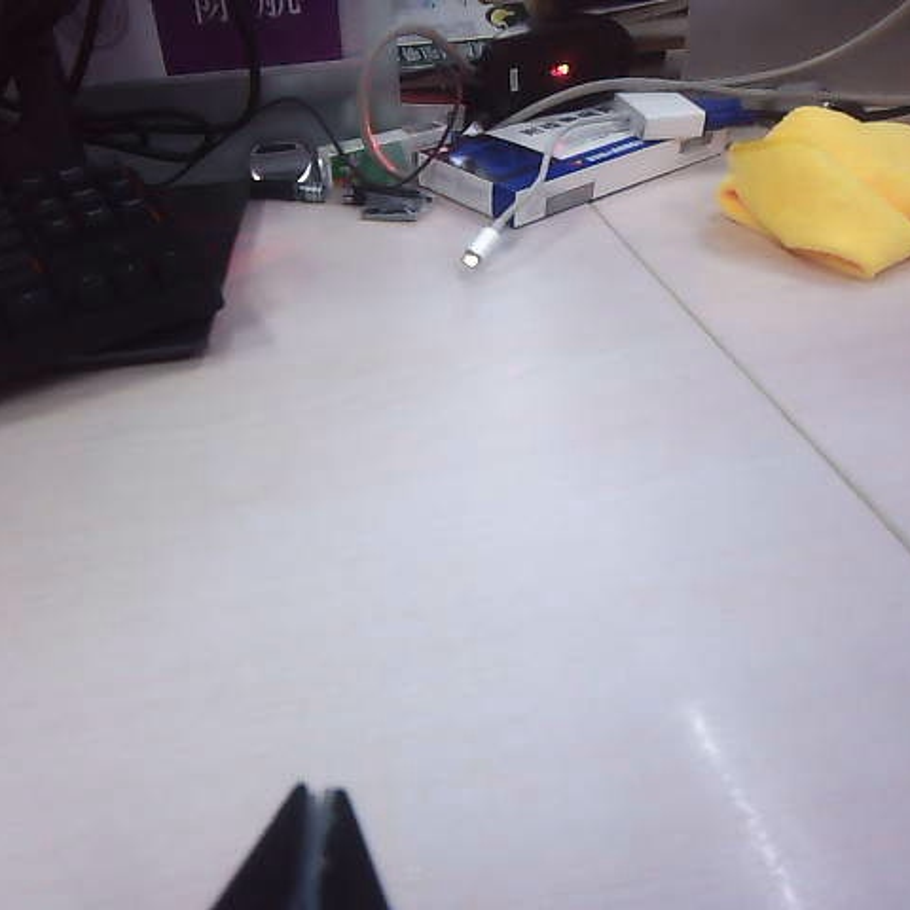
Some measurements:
**Going 160 mm along the direction the fingers point: short of the yellow cloth at pixel column 852, row 194 still?**
yes

**Do I correct left or right to get aligned with the yellow cloth at pixel column 852, row 194?**
right

